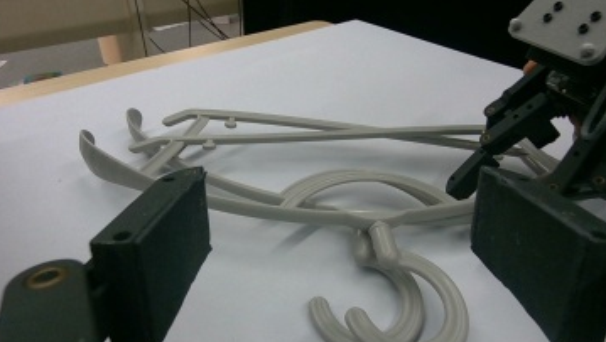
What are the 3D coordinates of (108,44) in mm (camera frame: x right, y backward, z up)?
(-980, -1837, 641)

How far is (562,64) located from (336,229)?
0.171m

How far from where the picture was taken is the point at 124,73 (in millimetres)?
482

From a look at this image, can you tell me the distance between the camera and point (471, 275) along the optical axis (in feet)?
0.753

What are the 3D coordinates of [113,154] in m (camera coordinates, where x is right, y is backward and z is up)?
(-0.160, -0.312, 0.014)

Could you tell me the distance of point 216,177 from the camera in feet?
0.895

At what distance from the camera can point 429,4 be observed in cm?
102.4

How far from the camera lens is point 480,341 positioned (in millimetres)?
195

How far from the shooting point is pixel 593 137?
0.199 m

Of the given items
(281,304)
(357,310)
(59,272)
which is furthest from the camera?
(281,304)

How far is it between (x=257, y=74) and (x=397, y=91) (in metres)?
0.175

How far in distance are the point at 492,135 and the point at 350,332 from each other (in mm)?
163

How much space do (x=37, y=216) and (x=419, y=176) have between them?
28.7 centimetres

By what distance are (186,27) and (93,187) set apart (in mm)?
1642

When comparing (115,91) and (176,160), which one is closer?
(176,160)

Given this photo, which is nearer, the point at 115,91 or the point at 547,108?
the point at 547,108

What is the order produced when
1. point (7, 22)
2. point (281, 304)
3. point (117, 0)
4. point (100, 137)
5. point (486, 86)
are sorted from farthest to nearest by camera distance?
1. point (117, 0)
2. point (7, 22)
3. point (486, 86)
4. point (100, 137)
5. point (281, 304)

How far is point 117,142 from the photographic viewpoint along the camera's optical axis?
32.6 cm

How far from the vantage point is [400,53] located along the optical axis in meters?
0.547

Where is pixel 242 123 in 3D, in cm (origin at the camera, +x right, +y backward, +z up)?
(-6.0, -36.2, 4.7)

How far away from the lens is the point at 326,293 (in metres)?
0.214

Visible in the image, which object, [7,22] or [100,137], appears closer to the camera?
[100,137]

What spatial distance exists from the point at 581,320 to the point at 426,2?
1.131 metres
